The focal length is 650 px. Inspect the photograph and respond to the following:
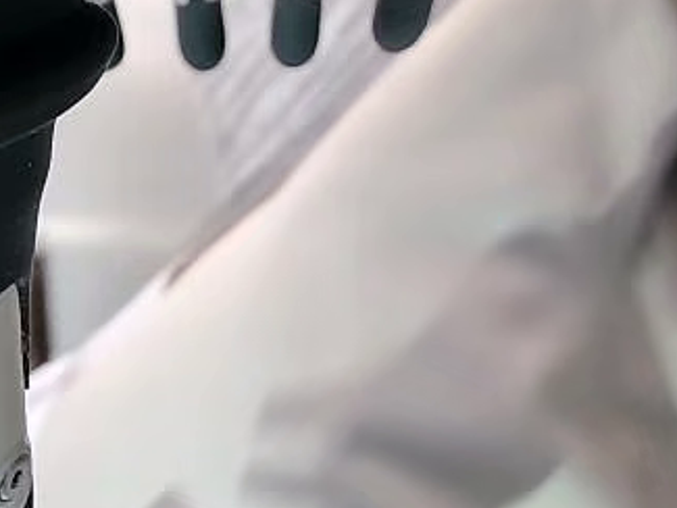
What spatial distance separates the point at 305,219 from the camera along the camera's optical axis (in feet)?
1.380

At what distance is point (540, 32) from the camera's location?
0.425m

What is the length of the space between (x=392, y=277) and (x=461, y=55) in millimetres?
166

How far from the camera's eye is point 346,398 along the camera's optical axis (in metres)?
0.352

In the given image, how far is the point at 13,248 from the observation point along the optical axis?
7.2 centimetres

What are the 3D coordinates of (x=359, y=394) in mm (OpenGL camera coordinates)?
(10, -72, -349)

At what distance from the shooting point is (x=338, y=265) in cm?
38.5

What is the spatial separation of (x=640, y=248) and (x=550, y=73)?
11.0 cm

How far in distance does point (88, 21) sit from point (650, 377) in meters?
0.370

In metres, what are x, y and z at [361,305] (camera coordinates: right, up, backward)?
(0.012, -0.027, -0.367)

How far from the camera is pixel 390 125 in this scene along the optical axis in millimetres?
431

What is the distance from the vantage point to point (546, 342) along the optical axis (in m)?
0.350

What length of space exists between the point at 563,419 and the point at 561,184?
0.412 ft

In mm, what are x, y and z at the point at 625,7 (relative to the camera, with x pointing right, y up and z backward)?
(166, 147, -424)

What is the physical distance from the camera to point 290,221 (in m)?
0.428

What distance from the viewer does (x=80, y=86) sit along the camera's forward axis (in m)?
0.065

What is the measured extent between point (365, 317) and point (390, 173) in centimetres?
9.4

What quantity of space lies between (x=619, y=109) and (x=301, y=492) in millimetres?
275
